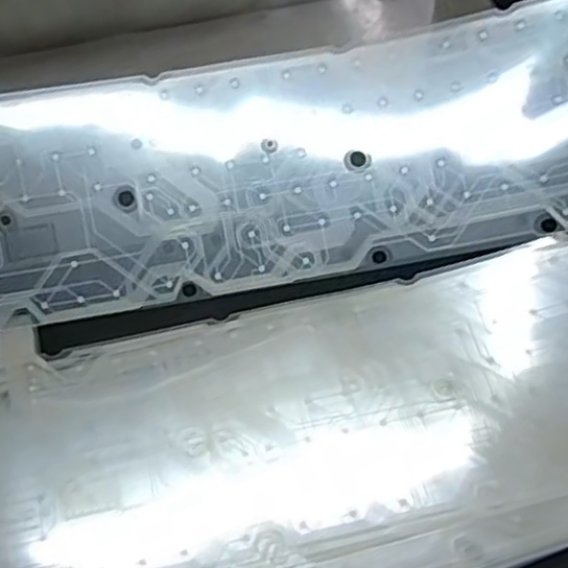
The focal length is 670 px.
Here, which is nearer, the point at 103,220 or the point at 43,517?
the point at 43,517

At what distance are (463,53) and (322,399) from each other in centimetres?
19.6

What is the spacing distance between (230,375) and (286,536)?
82mm

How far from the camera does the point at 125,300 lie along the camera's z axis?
35.6 cm

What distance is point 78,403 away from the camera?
13.09 inches

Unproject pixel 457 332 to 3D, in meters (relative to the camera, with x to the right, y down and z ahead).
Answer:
(0.089, 0.026, 0.352)

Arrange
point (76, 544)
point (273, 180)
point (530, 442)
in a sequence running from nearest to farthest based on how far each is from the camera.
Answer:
point (76, 544) < point (530, 442) < point (273, 180)

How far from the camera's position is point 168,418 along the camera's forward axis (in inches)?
12.97

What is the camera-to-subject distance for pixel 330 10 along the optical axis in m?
0.521

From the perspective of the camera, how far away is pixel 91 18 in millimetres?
465

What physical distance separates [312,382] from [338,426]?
2.6 centimetres

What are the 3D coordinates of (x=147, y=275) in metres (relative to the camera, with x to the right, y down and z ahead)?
(-0.074, -0.004, 0.358)

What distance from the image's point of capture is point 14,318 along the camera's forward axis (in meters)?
0.351

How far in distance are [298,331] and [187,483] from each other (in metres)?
0.095

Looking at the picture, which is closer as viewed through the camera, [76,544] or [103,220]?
[76,544]

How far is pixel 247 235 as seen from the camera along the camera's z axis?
36.1 centimetres

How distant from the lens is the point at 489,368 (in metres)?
0.344

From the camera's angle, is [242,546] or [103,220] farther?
[103,220]

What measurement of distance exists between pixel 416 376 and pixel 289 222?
103 mm

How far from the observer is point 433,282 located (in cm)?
36.4

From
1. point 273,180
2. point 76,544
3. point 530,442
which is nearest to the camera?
point 76,544

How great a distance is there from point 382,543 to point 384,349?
9.5cm

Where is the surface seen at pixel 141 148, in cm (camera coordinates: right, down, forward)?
(-7.7, -7.2, 36.0)
